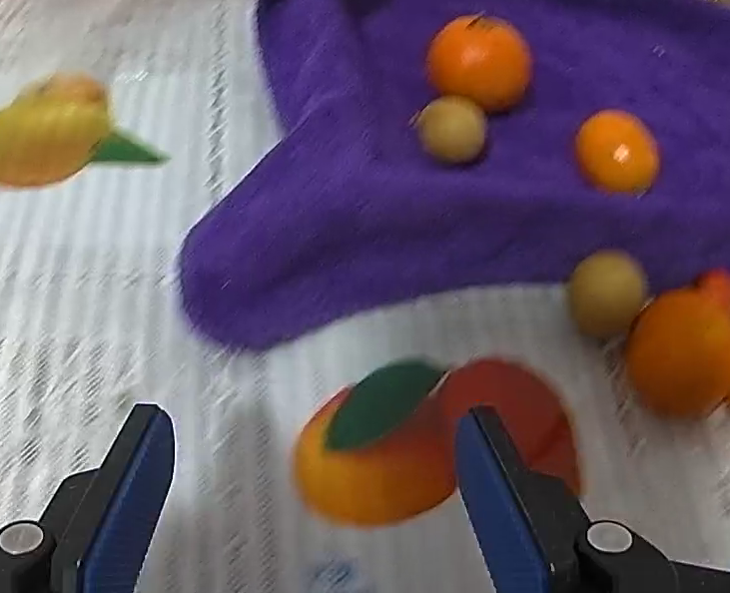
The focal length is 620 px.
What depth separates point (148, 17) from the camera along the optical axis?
10.07 inches

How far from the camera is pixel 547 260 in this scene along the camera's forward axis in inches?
7.51

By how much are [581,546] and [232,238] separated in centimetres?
12.0

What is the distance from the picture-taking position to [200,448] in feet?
0.491

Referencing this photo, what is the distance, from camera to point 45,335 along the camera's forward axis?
15.8 cm

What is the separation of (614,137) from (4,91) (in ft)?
0.800

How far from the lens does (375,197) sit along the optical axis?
6.40 inches

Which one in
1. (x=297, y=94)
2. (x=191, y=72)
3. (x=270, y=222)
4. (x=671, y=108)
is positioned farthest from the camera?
(x=671, y=108)

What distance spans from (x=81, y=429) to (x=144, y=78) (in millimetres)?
152

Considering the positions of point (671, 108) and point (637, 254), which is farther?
point (671, 108)

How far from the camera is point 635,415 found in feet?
0.585

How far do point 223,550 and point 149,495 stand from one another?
0.154 feet

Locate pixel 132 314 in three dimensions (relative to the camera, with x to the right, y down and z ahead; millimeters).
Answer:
(-67, 6, 168)

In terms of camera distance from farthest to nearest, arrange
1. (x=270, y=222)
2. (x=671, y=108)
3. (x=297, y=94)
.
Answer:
(x=671, y=108) → (x=297, y=94) → (x=270, y=222)

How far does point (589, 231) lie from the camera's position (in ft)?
0.603

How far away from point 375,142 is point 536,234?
5.7cm

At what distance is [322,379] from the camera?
16.8cm

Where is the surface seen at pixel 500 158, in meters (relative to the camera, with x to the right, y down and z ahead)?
(0.053, -0.053, 0.230)

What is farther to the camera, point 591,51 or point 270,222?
point 591,51

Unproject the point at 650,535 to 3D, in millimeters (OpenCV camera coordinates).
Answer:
(84, 70, 156)

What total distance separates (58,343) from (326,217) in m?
0.084

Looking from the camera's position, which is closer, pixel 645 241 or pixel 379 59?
pixel 645 241

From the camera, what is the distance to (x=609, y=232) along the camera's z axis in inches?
7.27
